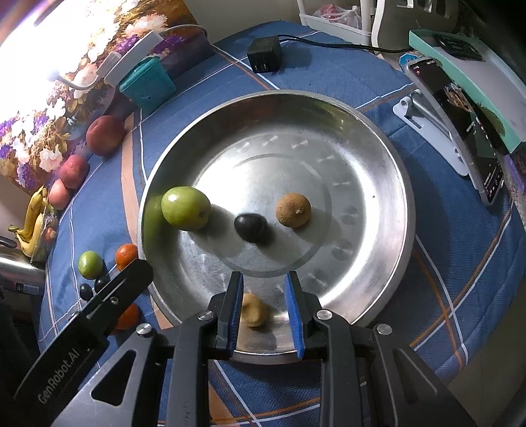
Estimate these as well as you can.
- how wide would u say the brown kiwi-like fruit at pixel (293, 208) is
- 26 mm
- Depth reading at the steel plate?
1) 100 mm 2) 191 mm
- 2
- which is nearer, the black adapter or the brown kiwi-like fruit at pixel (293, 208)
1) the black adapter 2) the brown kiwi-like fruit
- 2
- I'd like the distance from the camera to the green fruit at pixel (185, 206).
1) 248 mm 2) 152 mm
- 2
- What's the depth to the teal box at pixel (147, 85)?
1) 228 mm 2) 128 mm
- 1
